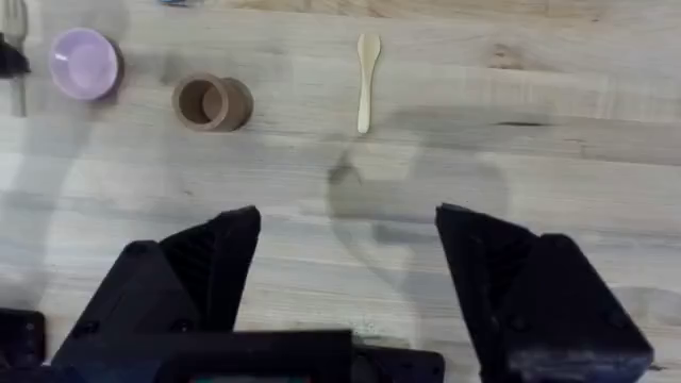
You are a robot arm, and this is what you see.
For this image, determine the depth of pixel (305, 292). (in centimeters)
Answer:
Somewhere near 46.7 cm.
How far do you reckon pixel (431, 238) is from pixel (410, 62), in centimeters?
Answer:
Straight line: 20.1 cm.
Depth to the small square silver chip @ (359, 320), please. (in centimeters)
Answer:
I can't answer that: there isn't a small square silver chip in the photo.
